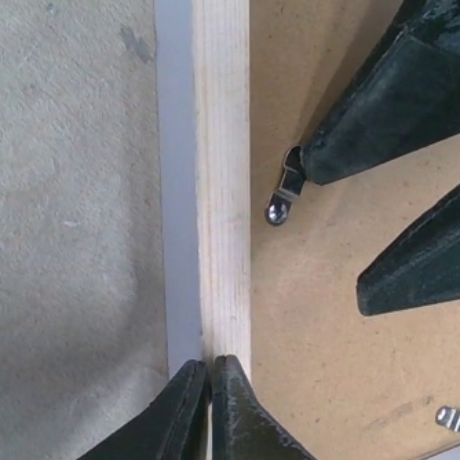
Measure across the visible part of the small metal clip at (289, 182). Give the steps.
Actual span: about 2.1 cm
Endpoints: (274, 224), (301, 152)
Span in the image = sqrt((301 - 274)^2 + (224 - 152)^2) = 77 px
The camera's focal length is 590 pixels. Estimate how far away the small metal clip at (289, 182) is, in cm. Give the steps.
Distance from the camera = focal length * actual span / span in the image = 590 * 2.1 / 77 = 16.1 cm
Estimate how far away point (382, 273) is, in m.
0.129
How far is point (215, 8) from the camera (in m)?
0.133
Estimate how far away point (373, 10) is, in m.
0.171
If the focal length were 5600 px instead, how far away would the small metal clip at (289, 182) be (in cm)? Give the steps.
Distance from the camera = focal length * actual span / span in the image = 5600 * 2.1 / 77 = 152.7 cm
